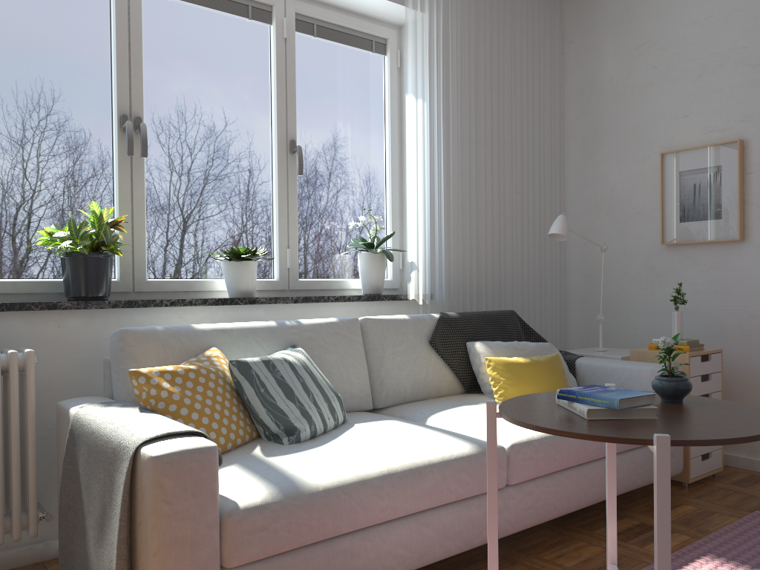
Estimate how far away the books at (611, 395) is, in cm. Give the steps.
Opposite edges: (557, 390), (654, 403)
Actual span: about 22.9 cm
Span in the image = sqrt((654 - 557)^2 + (403 - 390)^2) = 98 px
Focal length: about 660 px
Depth = focal length * actual span / span in the image = 660 * 22.9 / 98 = 154.2 cm
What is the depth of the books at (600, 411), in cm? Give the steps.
Opposite edges: (557, 403), (657, 409)
Actual span: about 23.8 cm
Span in the image = sqrt((657 - 557)^2 + (409 - 403)^2) = 100 px
Depth = focal length * actual span / span in the image = 660 * 23.8 / 100 = 157.1 cm
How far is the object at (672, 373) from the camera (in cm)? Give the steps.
Opposite edges: (661, 337), (678, 402)
Actual span: about 17.2 cm
Span in the image = sqrt((678 - 661)^2 + (402 - 337)^2) = 67 px
Depth = focal length * actual span / span in the image = 660 * 17.2 / 67 = 169.4 cm
